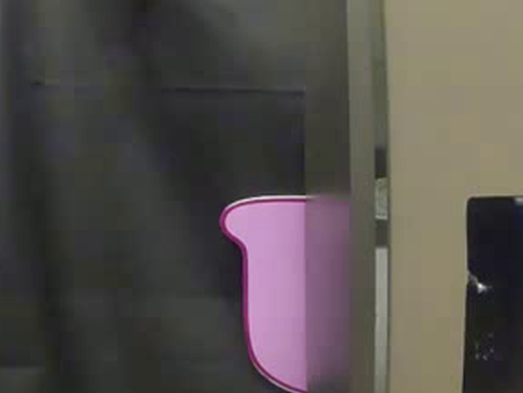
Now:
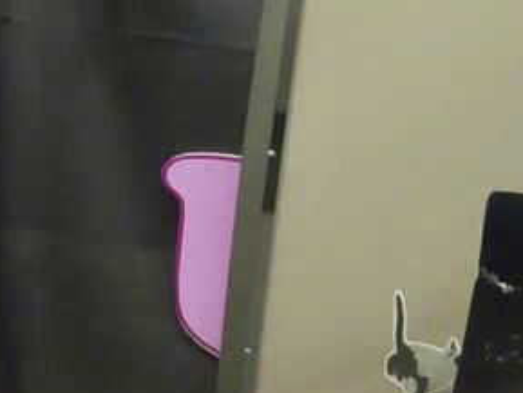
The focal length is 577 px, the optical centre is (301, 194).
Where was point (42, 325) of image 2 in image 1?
[118, 385]
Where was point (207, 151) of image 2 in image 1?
[264, 195]
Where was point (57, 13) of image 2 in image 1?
[91, 72]
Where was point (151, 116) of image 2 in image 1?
[201, 167]
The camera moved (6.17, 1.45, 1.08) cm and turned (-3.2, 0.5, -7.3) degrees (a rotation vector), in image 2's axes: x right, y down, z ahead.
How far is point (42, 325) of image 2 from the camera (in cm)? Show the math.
Match in image 1: (118, 385)
Lens distortion: too large to triangulate
Estimated depth ≈ 65.5 cm
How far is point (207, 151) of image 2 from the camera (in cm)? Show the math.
Match in image 1: (264, 195)
Lens distortion: too large to triangulate
Estimated depth ≈ 66.4 cm
